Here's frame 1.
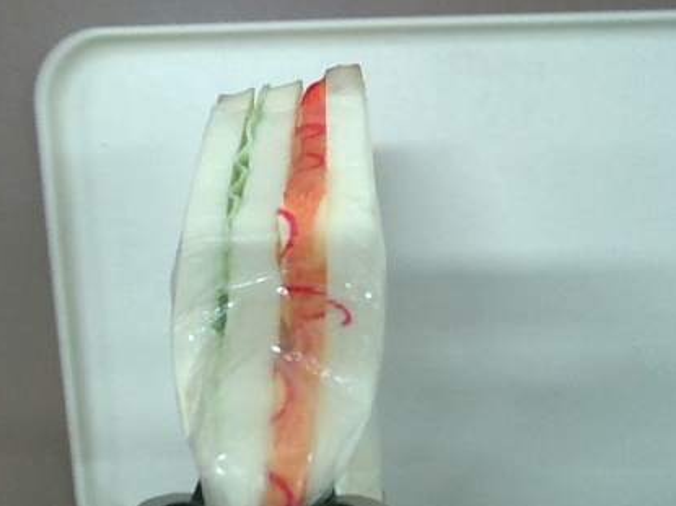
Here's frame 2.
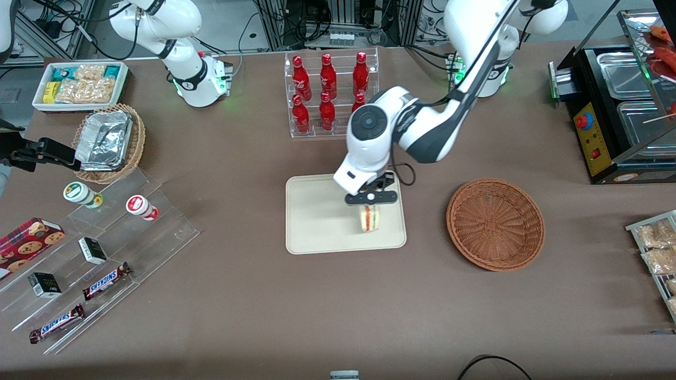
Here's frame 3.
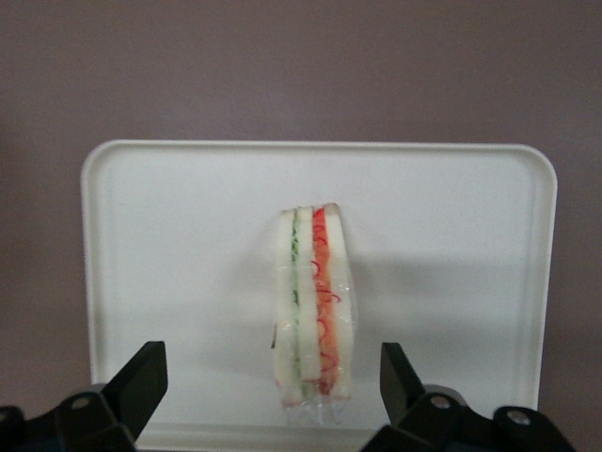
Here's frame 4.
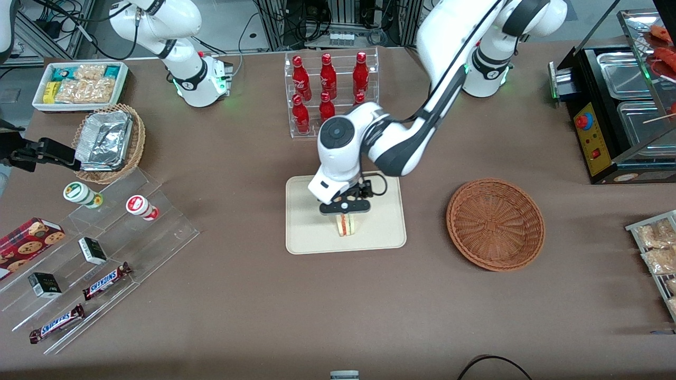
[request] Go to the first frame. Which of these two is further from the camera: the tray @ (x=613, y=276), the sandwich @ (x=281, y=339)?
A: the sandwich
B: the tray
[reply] B
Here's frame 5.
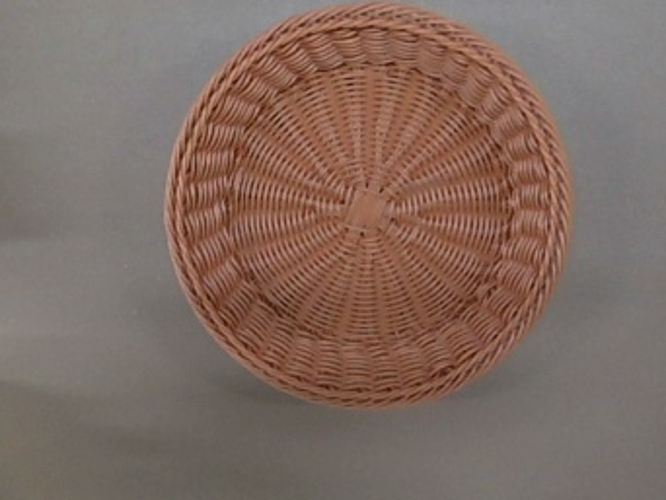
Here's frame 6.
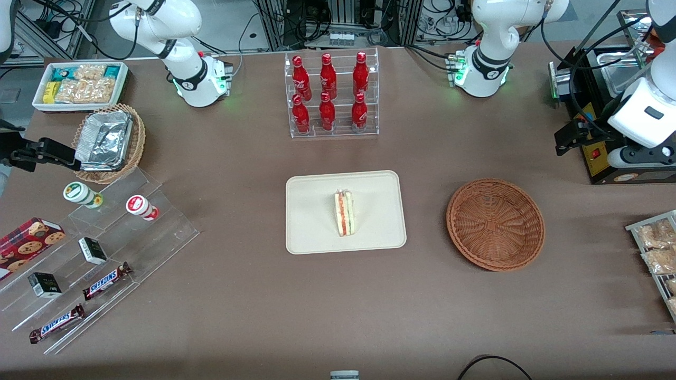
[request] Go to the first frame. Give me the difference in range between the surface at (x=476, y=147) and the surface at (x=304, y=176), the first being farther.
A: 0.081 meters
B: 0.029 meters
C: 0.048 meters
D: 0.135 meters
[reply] D
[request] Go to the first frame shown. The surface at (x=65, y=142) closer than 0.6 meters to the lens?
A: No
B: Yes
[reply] B
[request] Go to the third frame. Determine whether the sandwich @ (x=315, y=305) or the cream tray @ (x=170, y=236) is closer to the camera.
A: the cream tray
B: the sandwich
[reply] B
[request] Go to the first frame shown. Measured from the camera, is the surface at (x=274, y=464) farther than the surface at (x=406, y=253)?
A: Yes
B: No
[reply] B
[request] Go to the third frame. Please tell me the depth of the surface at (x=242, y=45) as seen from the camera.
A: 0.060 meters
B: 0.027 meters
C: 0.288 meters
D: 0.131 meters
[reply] C
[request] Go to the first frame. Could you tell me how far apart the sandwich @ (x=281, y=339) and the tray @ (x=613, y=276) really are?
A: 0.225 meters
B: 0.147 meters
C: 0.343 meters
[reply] A
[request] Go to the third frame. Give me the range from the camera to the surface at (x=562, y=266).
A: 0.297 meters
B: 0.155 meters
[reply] A
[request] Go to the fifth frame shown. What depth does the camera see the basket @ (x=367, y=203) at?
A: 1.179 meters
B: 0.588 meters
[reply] B
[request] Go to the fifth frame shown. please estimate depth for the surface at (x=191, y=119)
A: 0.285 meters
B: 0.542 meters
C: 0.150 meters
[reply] B
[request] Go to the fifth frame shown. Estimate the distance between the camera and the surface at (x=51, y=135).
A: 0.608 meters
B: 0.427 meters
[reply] A
